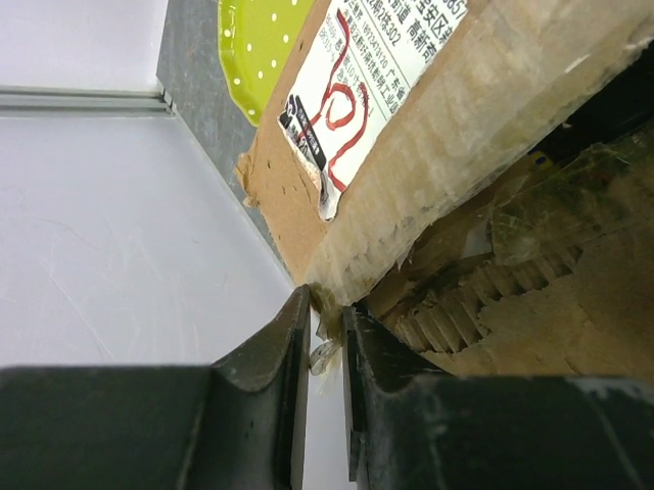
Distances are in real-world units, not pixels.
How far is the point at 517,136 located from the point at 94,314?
1.556 ft

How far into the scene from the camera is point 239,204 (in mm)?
562

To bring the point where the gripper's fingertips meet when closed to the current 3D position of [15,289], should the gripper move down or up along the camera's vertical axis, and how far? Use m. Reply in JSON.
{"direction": "down", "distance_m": 0.026}

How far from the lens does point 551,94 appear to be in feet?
0.273

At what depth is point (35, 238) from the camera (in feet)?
1.521

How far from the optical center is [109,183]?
0.559 metres

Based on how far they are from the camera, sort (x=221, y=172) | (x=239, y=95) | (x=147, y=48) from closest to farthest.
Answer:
(x=239, y=95) → (x=221, y=172) → (x=147, y=48)

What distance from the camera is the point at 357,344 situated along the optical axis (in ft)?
0.309

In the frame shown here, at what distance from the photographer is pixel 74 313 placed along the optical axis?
43.1 centimetres

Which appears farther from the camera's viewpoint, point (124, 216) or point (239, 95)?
point (124, 216)

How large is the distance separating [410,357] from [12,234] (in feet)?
1.755

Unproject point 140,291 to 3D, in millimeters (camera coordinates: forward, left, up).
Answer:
(480, 232, -54)

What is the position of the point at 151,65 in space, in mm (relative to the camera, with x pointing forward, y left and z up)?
(642, 293, 293)

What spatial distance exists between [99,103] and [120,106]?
30 millimetres

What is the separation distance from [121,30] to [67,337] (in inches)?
17.47

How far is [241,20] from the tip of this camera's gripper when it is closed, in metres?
0.405

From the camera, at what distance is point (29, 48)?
0.531m

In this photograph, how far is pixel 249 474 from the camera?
5.6 centimetres

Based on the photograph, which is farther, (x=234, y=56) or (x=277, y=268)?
(x=277, y=268)

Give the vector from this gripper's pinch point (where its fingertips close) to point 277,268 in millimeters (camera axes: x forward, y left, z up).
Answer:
(437, 80, -14)

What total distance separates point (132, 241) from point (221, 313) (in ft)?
0.494

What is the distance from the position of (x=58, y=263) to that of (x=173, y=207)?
0.169 meters

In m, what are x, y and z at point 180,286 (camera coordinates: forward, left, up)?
(0.509, 0.194, -0.050)

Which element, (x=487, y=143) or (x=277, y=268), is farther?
(x=277, y=268)

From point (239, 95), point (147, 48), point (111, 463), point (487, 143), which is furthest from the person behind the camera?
point (147, 48)

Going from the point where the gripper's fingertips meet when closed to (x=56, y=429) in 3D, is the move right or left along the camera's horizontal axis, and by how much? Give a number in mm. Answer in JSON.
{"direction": "left", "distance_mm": 20}

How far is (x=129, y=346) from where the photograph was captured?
17.11 inches
